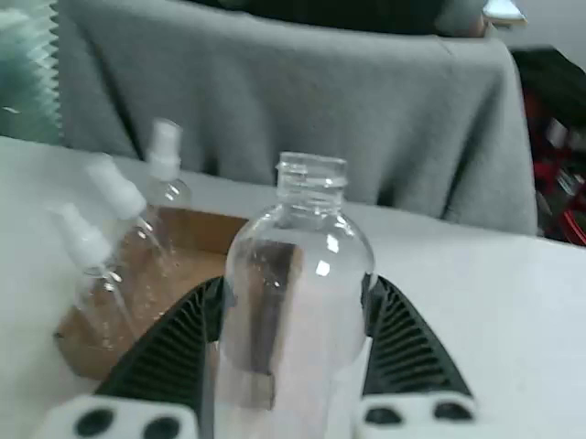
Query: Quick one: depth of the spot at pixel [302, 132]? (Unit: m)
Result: Somewhere near 0.454m.
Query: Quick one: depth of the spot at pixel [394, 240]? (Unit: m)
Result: Somewhere near 0.434m.
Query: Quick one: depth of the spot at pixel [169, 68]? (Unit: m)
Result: Somewhere near 0.434m.
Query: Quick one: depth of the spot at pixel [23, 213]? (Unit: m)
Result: Somewhere near 0.428m.
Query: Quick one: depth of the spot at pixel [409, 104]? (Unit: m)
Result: Somewhere near 0.407m.
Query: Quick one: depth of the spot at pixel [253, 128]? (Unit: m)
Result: Somewhere near 0.460m.
